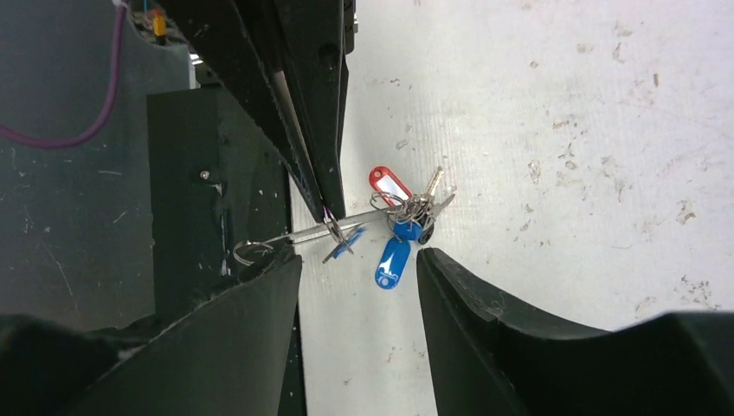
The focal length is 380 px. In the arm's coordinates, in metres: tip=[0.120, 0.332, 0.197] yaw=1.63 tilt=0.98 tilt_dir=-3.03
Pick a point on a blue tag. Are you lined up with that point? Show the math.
Blue tag: pixel (395, 253)
Spot straight below the gripper: (378, 250)
Gap right in the image ≈ 0.016 m
Gap up in the image ≈ -0.002 m
Image right, in the arm's axes = (cos(yaw), sin(yaw)) = (cos(1.63), sin(1.63)) = (-0.059, 0.998)
Image up, in the arm's axes = (-sin(yaw), cos(yaw)) = (-0.998, -0.059)
Move = gap right · image right + gap up · image up = 0.016 · (-0.059, 0.998) + (-0.002) · (-0.998, -0.059) = (0.001, 0.016) m
Target = tip + move = (0.120, 0.332) + (0.001, 0.016) = (0.121, 0.348) m
Length of the move = √(0.001² + 0.016²) = 0.016 m
Lined up (within 0.02 m)? 0.016 < 0.02, so yes
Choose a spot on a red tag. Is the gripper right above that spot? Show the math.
Red tag: pixel (386, 182)
Spot straight below the gripper: (378, 250)
Gap right in the image ≈ 0.008 m
Gap up in the image ≈ 0.063 m
Image right, in the arm's axes = (cos(yaw), sin(yaw)) = (cos(1.63), sin(1.63)) = (-0.059, 0.998)
Image up, in the arm's axes = (-sin(yaw), cos(yaw)) = (-0.998, -0.059)
Move = gap right · image right + gap up · image up = 0.008 · (-0.059, 0.998) + 0.063 · (-0.998, -0.059) = (-0.063, 0.004) m
Target = tip + move = (0.120, 0.332) + (-0.063, 0.004) = (0.057, 0.336) m
Length of the move = √((-0.063)² + 0.004²) = 0.063 m
Lined up (within 0.02 m)? 0.063 ≥ 0.02, so no
